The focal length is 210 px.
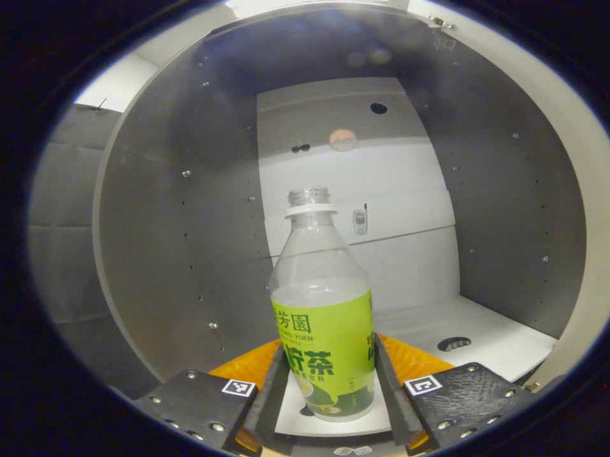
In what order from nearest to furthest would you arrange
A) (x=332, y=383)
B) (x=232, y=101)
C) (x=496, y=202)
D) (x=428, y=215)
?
(x=332, y=383) < (x=496, y=202) < (x=232, y=101) < (x=428, y=215)

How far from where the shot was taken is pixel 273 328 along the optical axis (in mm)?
311

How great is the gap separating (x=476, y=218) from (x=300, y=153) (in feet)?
1.19

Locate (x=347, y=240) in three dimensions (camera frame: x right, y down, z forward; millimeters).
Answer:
(78, 26, 368)

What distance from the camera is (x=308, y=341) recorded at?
0.09 m

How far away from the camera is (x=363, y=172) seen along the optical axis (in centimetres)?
37.1

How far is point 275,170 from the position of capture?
1.307ft

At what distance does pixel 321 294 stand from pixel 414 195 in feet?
1.14

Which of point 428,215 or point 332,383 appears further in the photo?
point 428,215

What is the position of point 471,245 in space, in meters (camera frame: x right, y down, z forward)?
(0.301, 0.034, 0.278)

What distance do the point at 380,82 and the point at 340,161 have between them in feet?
1.03

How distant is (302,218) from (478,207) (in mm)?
312

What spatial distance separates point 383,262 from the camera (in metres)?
0.36

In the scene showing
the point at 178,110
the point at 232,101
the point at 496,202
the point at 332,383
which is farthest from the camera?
the point at 232,101

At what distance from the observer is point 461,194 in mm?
288

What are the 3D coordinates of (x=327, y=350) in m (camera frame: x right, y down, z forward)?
(0.010, 0.073, 0.089)

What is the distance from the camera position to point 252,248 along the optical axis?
0.32 m

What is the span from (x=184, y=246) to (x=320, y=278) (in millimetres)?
139

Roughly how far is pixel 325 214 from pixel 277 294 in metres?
0.06

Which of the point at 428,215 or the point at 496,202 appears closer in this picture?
the point at 496,202

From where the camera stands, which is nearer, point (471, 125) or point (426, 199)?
point (471, 125)

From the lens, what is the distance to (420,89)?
28.8cm

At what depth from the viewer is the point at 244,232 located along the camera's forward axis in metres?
0.30
